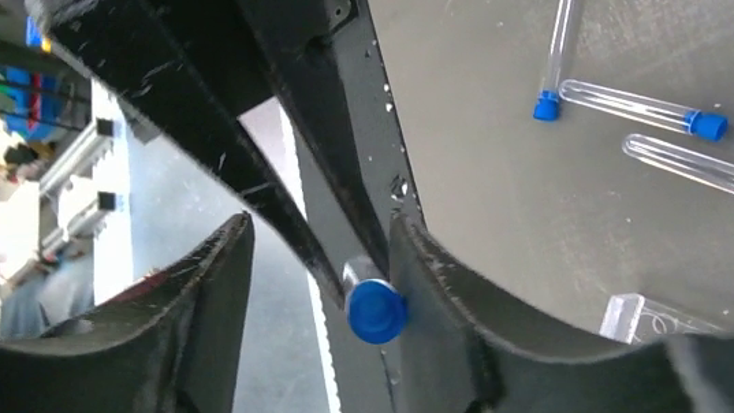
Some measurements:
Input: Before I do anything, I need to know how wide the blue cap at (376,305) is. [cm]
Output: 1.4 cm
